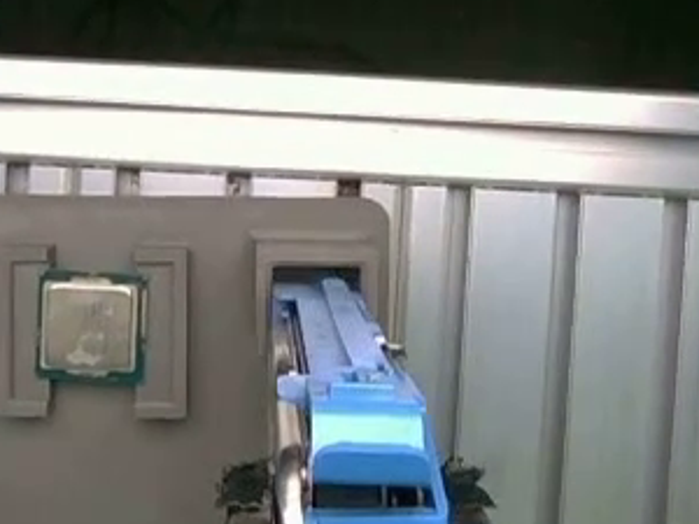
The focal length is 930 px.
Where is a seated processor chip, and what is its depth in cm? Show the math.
Pixel: (94, 329)
Endpoints: (89, 381), (92, 274)
Size in the image = sqrt((92 - 89)**2 + (381 - 274)**2) = 107 px
Real size ~ 3.6 cm
Depth = focal length * real size / size in the image = 930 * 3.6 / 107 = 31.3 cm
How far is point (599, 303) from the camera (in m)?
0.33
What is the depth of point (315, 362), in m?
0.18
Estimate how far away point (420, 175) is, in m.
0.33
